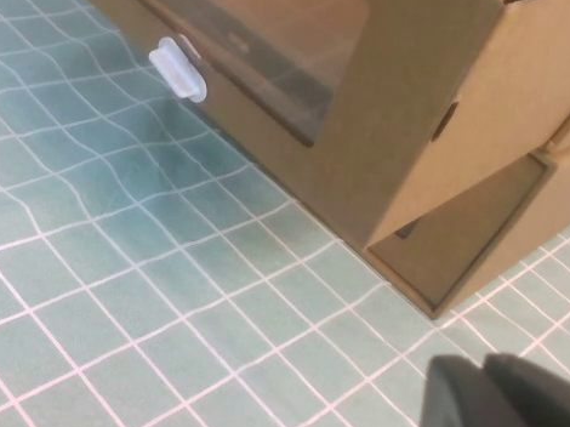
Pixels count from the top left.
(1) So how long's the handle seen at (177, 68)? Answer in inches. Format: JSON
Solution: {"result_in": 1.5}
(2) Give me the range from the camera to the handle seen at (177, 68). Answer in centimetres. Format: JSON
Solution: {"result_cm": 36.1}
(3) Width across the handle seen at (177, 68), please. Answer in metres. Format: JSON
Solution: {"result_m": 0.015}
